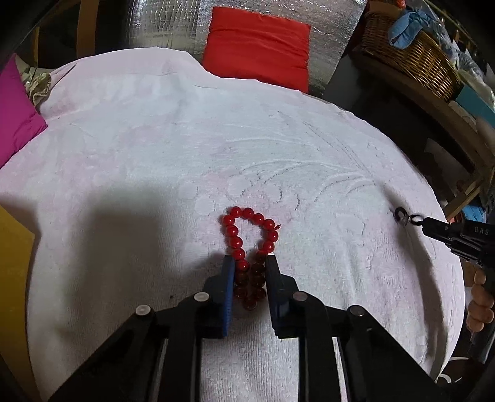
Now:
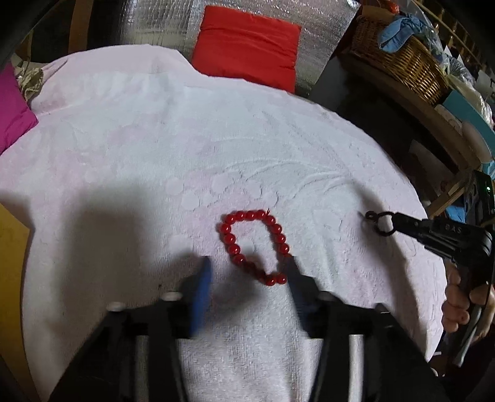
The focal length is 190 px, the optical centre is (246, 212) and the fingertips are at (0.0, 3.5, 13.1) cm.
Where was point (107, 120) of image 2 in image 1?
[116, 123]
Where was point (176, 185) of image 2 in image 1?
[189, 189]
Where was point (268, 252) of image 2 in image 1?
[289, 260]
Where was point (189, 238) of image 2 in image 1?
[203, 246]
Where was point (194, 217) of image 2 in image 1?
[209, 222]
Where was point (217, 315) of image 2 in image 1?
[233, 330]
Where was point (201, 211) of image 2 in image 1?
[216, 216]
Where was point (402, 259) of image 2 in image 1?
[424, 264]
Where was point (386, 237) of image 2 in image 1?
[408, 241]
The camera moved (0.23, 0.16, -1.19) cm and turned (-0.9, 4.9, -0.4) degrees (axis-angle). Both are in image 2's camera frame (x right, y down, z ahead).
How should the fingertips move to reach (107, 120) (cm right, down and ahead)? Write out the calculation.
Same point in image 1: (116, 123)
Lens distortion: too large to triangulate
Depth by eye: about 19.1 cm
Right of the camera: about -19.7 cm
Down from the camera: about -12.9 cm
Offset = (right, down, depth) - fingertips = (-19.7, -12.9, 19.1) - (0.0, 3.5, 13.1) = (-19.7, -16.4, 6.0) cm
Between the fingers? no
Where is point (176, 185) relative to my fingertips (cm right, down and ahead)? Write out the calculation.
Same point in image 1: (189, 189)
Lens distortion: small
With the camera's turn undone = (189, 189) rotated by (0.9, -4.9, 0.4) degrees = (171, 185)
Shift in x = 171 - 176 = -5 px, too small to triangulate
Depth by eye: about 16.0 cm
Right of the camera: about -6.3 cm
Down from the camera: about -2.4 cm
Offset = (right, down, depth) - fingertips = (-6.3, -2.4, 16.0) - (0.0, 3.5, 13.1) = (-6.3, -5.9, 2.9) cm
Between the fingers? no
